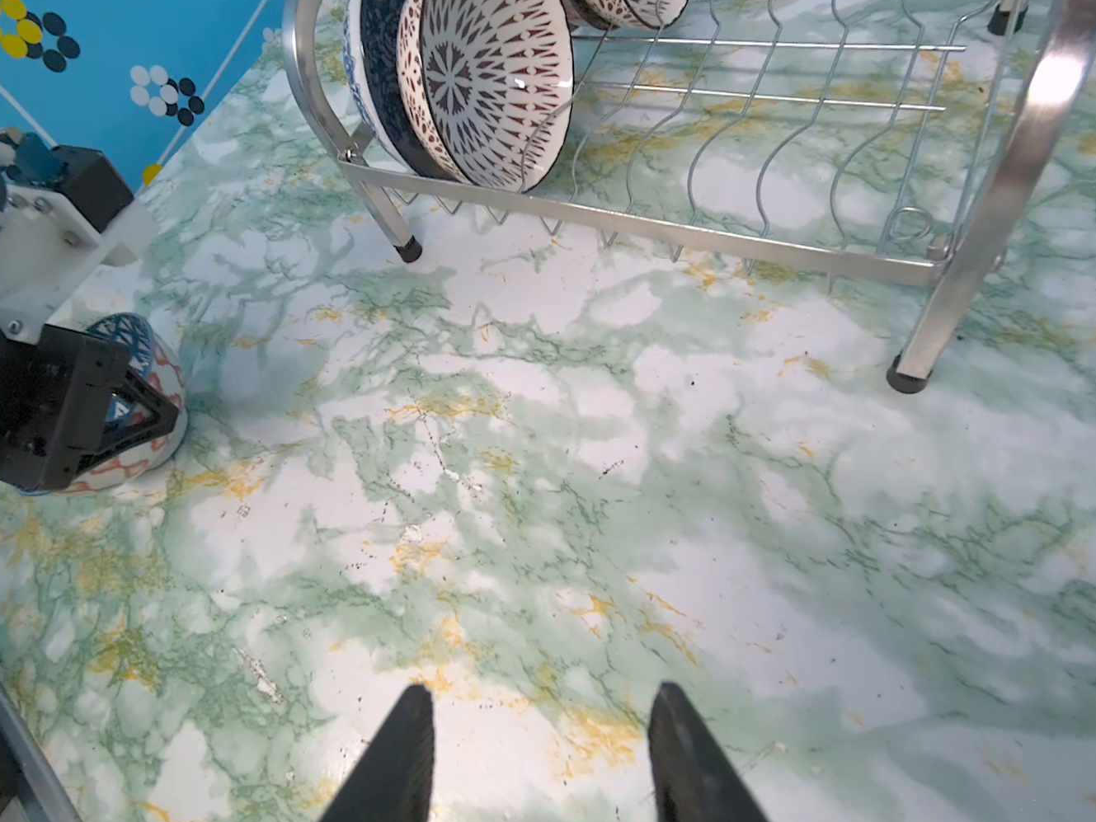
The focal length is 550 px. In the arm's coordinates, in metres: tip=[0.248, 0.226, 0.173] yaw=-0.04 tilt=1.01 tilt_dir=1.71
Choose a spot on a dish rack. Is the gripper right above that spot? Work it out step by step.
Dish rack: pixel (1032, 111)
Where the gripper would land: (633, 730)
Error right in the image ≈ 0.141 m
Error up in the image ≈ 0.144 m
Image right, in the arm's axes = (cos(yaw), sin(yaw)) = (cos(-0.04), sin(-0.04)) = (0.999, -0.040)
Image up, in the arm's axes = (-sin(yaw), cos(yaw)) = (0.040, 0.999)
Move = error right × image right + error up × image up = 0.141 × (0.999, -0.040) + 0.144 × (0.040, 0.999) = (0.147, 0.138) m
Target = tip + move = (0.248, 0.226) + (0.147, 0.138) = (0.395, 0.364) m
Distance to move = √(0.147² + 0.138²) = 0.202 m
Lined up (within 0.02 m)? 0.202 ≥ 0.02, so no
